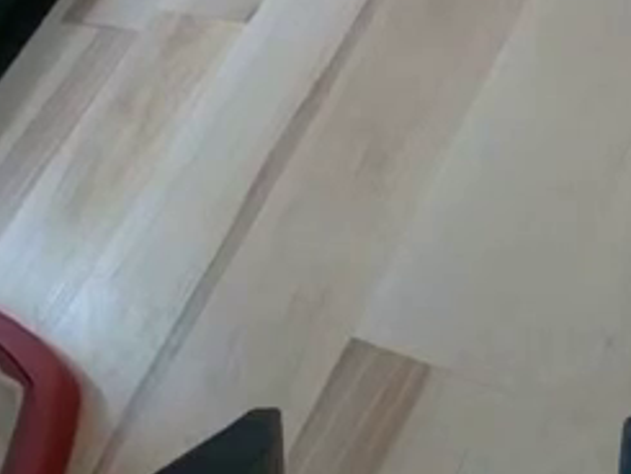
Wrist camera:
**Does point [29, 52] or point [439, 101] sit farther from the camera?**
Point [29, 52] is more distant.

**Find the real distance, not the image one, between point [29, 52] and point [596, 122]. (in centimetres) A rough figure will do.**
The distance is about 21 centimeters.

**Along the viewing direction, how far away is point [155, 207] in centimetres? A rough figure will do.**
The camera is 25 centimeters from point [155, 207].

**How far off is point [155, 194] from whoever took this picture in centimetres? A rough figure will do.**
The camera is 25 centimeters from point [155, 194].

**Does the camera see point [596, 122] at a greater distance than point [6, 292]?**
nope

